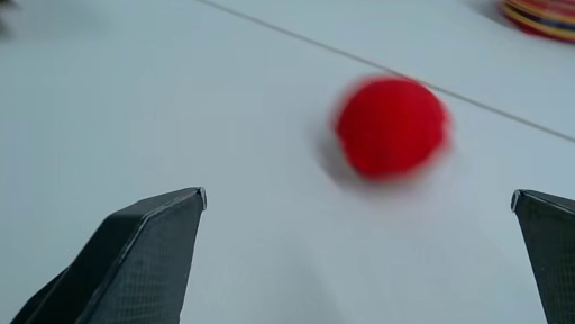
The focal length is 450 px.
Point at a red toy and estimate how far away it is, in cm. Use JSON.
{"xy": [391, 124], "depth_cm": 20.1}
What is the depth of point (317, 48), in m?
0.349
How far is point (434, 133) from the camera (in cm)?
20.4
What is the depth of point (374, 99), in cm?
20.7
